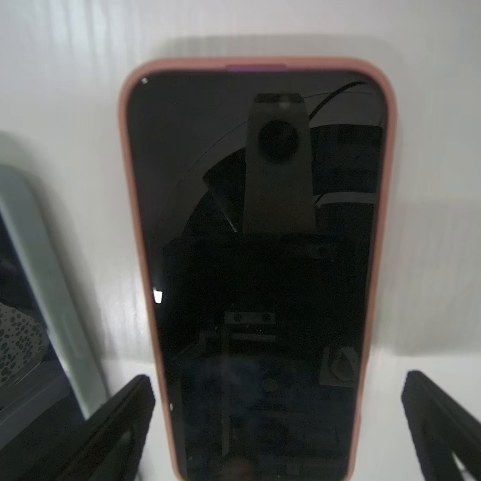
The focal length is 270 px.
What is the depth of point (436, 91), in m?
0.082
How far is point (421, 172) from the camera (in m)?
0.089
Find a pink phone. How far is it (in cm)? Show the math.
Location: (256, 209)
Opposite edges: (141, 269), (378, 268)
Span in the image = √((378 - 141)² + (269 - 268)²) = 237 px
Real span ≈ 7.7 cm
Depth = focal length × real span / span in the image = 270 × 7.7 / 237 = 8.8 cm
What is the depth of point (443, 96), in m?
0.082
